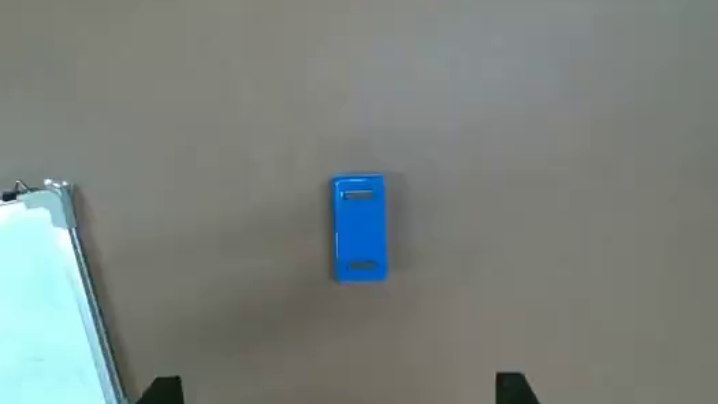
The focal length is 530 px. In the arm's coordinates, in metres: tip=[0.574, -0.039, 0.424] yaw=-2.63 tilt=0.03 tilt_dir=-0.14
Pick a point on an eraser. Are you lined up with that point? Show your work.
Eraser: at (360, 226)
Going straight down, the gripper lands at: (376, 208)
Error right in the image ≈ -0.017 m
Error up in the image ≈ -0.018 m
Image right, in the arm's axes = (cos(yaw), sin(yaw)) = (cos(-2.63), sin(-2.63)) = (-0.872, -0.490)
Image up, in the arm's axes = (-sin(yaw), cos(yaw)) = (0.490, -0.872)
Move = error right × image right + error up × image up = -0.017 × (-0.872, -0.490) + (-0.018) × (0.490, -0.872) = (0.006, 0.024) m
Target = tip + move = (0.574, -0.039) + (0.006, 0.024) = (0.580, -0.015) m
Length of the move = √(0.006² + 0.024²) = 0.025 m
Lined up (within 0.02 m)? 0.025 ≥ 0.02, so no
